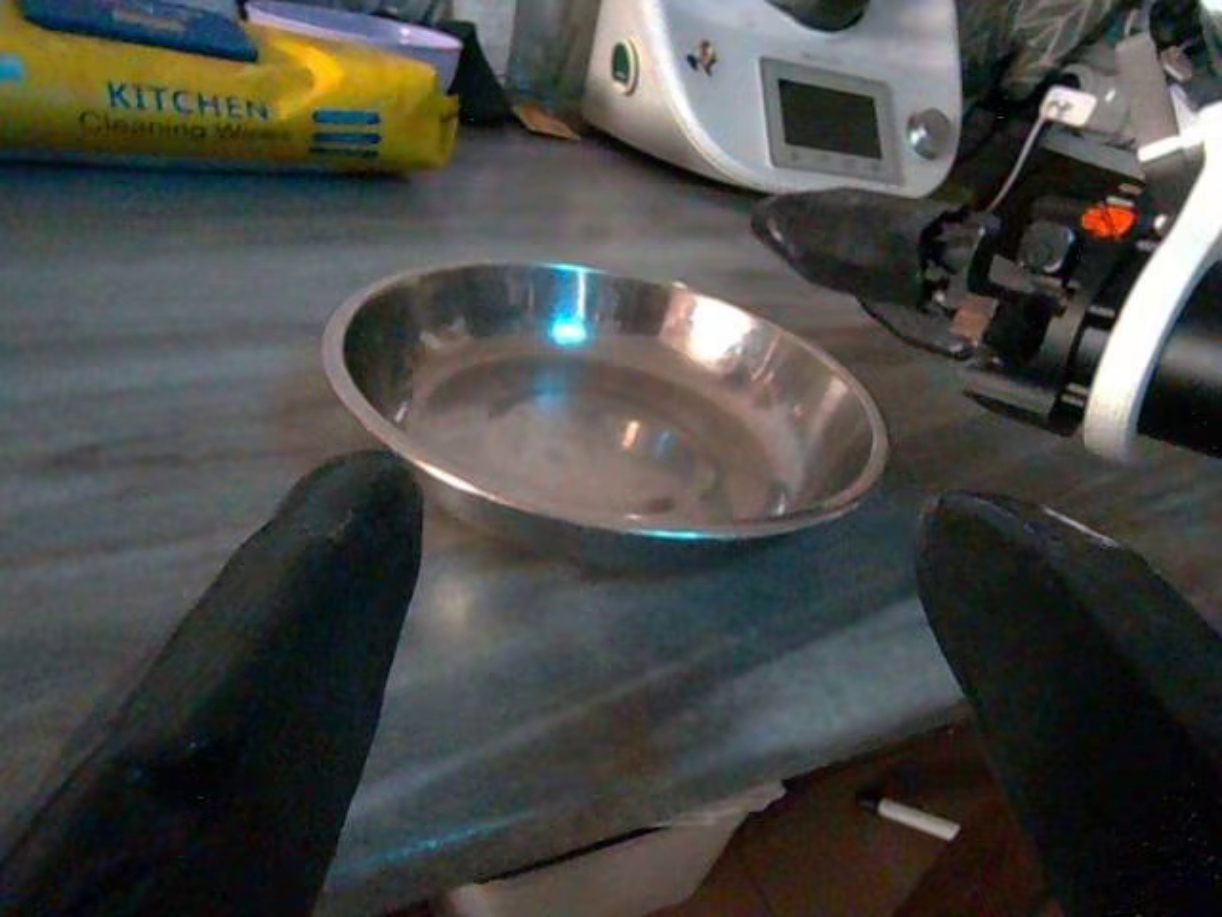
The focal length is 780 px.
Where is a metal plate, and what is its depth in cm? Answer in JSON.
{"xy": [566, 400], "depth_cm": 25.1}
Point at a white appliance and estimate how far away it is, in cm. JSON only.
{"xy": [757, 100], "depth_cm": 53.1}
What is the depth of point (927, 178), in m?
0.60
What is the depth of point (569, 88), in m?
0.65
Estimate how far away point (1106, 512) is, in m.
0.26
